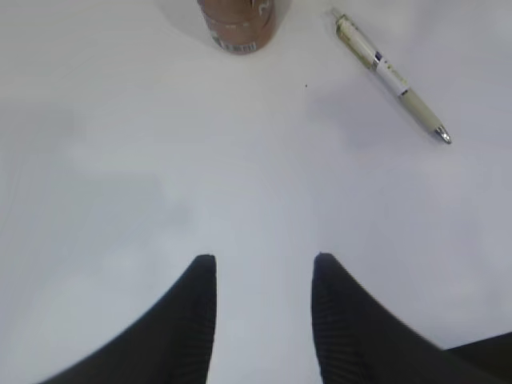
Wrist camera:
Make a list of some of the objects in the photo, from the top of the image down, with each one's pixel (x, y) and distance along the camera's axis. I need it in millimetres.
brown bottle: [238, 26]; 290 mm
beige pen: [346, 30]; 333 mm

